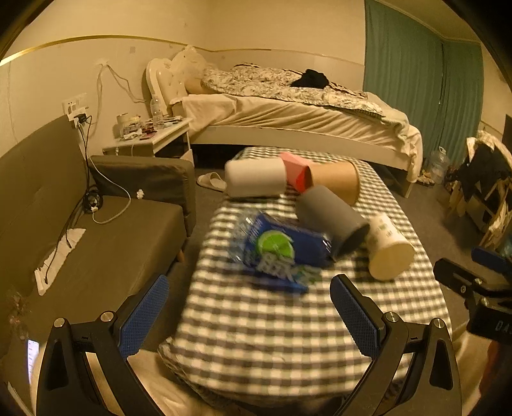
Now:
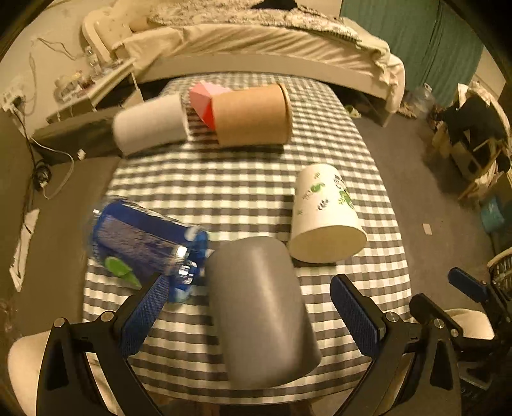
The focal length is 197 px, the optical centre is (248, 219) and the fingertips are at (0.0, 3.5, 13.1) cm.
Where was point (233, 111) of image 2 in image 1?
[321, 178]
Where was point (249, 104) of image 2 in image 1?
[332, 174]
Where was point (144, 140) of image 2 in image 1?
[251, 188]
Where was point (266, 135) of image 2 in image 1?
[343, 197]
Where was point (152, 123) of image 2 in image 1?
[264, 176]
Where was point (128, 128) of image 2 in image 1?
[244, 175]
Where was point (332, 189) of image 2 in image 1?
[392, 226]
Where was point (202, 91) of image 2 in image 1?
[292, 160]
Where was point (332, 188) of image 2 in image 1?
[391, 226]
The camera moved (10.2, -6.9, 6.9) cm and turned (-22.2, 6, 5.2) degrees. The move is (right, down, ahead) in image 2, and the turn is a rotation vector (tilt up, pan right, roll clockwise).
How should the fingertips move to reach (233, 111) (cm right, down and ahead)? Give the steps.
Match in image 1: (321, 178)
Lens distortion: too large to triangulate
Depth ≈ 19.6 cm
Right of the camera ≈ -1.7 cm
Down from the camera ≈ -11.9 cm
From the fingertips = (right, down, depth) − fingertips = (-1.7, -11.9, 19.6) − (0.0, 3.5, 13.1) = (-1.7, -15.4, 6.5) cm
Between the fingers? no
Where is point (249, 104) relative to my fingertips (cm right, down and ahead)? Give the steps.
Match in image 1: (332, 174)
Lens distortion: too large to triangulate
Depth ≈ 19.3 cm
Right of the camera ≈ 0.1 cm
Down from the camera ≈ -12.7 cm
From the fingertips = (right, down, depth) − fingertips = (0.1, -12.7, 19.3) − (0.0, 3.5, 13.1) = (0.1, -16.2, 6.2) cm
Between the fingers? no
